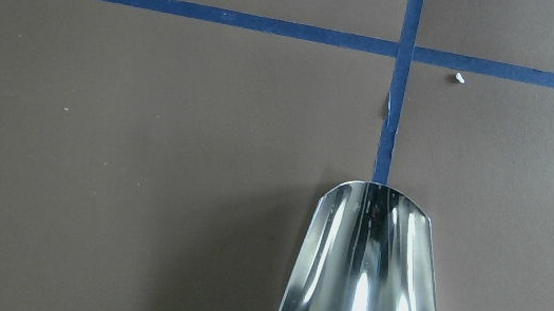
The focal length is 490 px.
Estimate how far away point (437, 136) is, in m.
0.32
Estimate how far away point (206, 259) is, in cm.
32.0
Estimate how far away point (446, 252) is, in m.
0.32
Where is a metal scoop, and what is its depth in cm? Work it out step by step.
Position in the image: (358, 303)
Edges: (292, 272), (433, 272)
Apparent span = 433 − 292 = 141 px
Actual span ≈ 8.8 cm
Depth = focal length × actual span / apparent span = 490 × 8.8 / 141 = 30.6 cm
